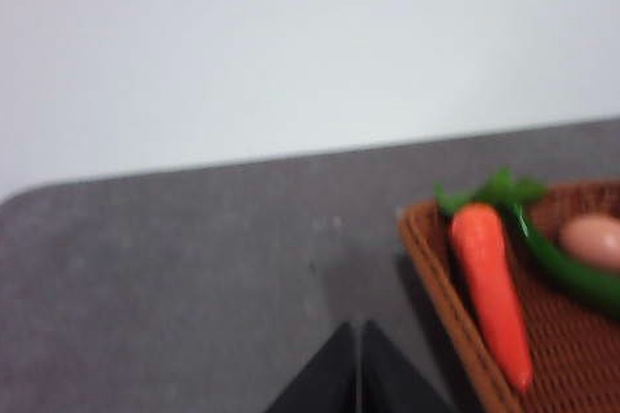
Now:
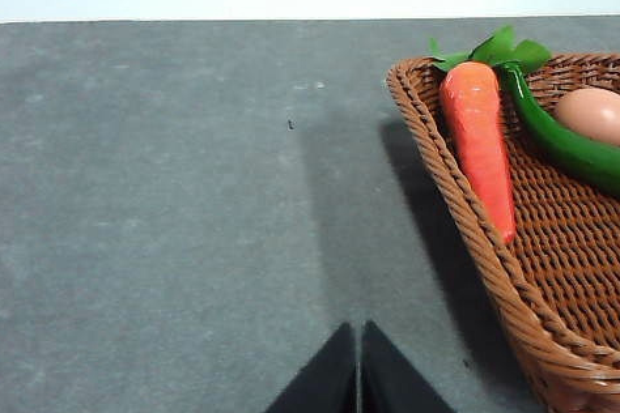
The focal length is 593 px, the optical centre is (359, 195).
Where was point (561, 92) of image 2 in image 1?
[563, 218]
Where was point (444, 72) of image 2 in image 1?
[449, 216]
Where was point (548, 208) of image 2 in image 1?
[559, 344]
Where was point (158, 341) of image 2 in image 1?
out of view
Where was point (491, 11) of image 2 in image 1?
[492, 127]
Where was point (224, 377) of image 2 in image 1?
out of view
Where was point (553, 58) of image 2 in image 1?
[552, 189]
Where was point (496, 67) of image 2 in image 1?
[498, 204]
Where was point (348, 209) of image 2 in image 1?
hidden
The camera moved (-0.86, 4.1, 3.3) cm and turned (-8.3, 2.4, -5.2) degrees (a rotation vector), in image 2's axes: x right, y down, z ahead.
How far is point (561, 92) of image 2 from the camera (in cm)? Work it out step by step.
Same point in image 1: (563, 218)
Lens distortion: small
Without the rotation = (563, 218) rotated by (8.3, -2.4, 5.2) degrees = (537, 149)
Parallax in y = 149 - 92 = 57 px
Pixels from centre = 149 - 195 = -46 px
Depth = (focal length * move down - pixels from centre * move ahead) / parallax = (593 * 4.1 - (-46) * 3.3) / 57 = (2431.3 - (-151.8)) / 57 = 2583.1 / 57 = 45.3 cm
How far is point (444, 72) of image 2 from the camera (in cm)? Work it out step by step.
Same point in image 1: (449, 216)
Lens distortion: small
Without the rotation = (449, 216) rotated by (8.3, -2.4, 5.2) degrees = (426, 137)
Parallax in y = 137 - 72 = 65 px
Pixels from centre = 137 - 195 = -58 px
Depth = (focal length * move down - pixels from centre * move ahead) / parallax = (593 * 4.1 - (-58) * 3.3) / 65 = (2431.3 - (-191.4)) / 65 = 2622.7 / 65 = 40.3 cm
